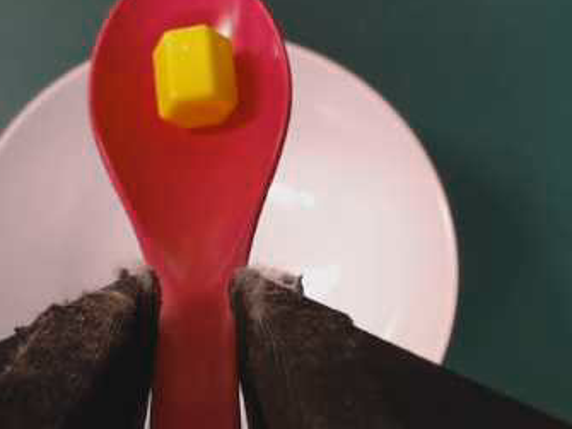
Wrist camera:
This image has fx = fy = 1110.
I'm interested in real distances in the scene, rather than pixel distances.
Between the point at (29, 164) and the point at (528, 385), the distance is 0.186 meters.
In camera coordinates, the point at (564, 361) has a depth of 0.392 meters.
The point at (29, 164) appears at a camera distance of 0.354 meters.
The camera is separated from the point at (528, 385) by 0.390 meters.
The point at (391, 269) is at a depth of 0.369 meters.
